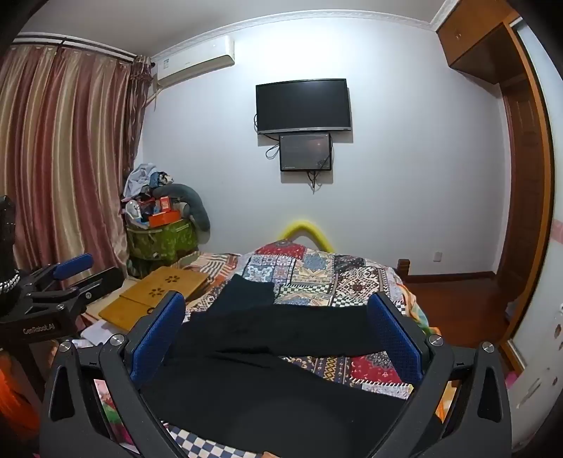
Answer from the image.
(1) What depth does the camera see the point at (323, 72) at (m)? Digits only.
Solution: 1.33
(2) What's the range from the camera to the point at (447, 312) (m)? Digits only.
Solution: 1.17
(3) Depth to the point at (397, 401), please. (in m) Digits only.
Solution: 0.29
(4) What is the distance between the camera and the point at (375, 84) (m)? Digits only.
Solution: 1.27
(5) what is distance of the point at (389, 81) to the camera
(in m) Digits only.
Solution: 1.23
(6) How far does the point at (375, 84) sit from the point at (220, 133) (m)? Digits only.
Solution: 1.35
